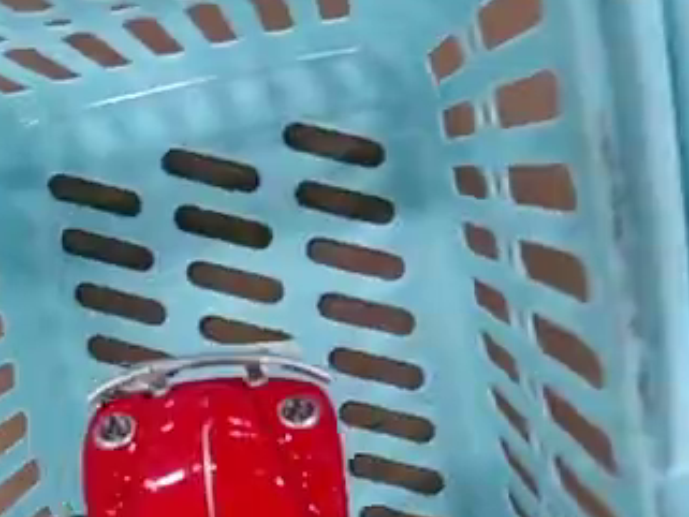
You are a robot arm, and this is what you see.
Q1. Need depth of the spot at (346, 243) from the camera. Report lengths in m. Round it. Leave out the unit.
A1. 0.32

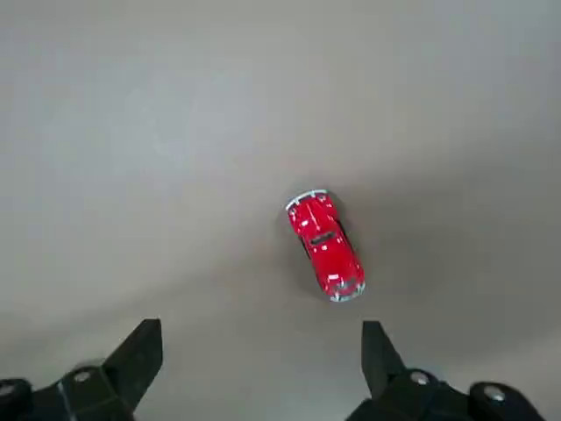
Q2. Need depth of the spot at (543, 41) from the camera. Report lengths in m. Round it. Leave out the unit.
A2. 0.31

